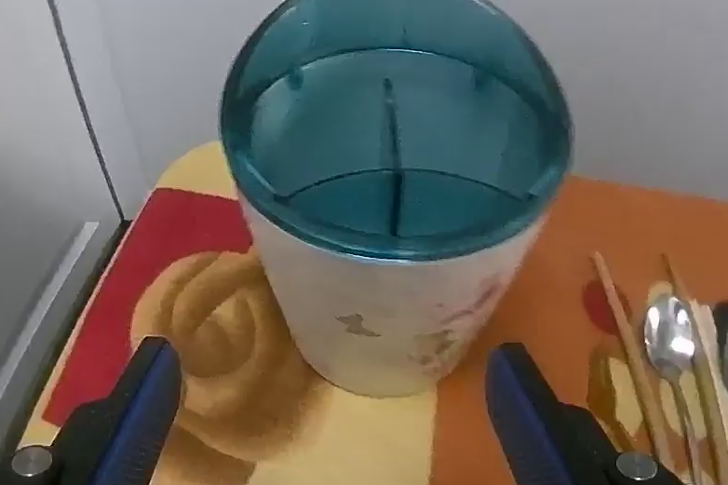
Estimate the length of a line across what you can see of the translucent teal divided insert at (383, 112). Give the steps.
Physical size ~ 12.1 cm
Endpoints: (221, 100), (570, 127)
Apparent size = sqrt((570 - 221)**2 + (127 - 100)**2) = 350 px
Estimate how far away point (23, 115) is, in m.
0.650
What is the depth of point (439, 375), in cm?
24.5
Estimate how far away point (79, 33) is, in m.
0.686
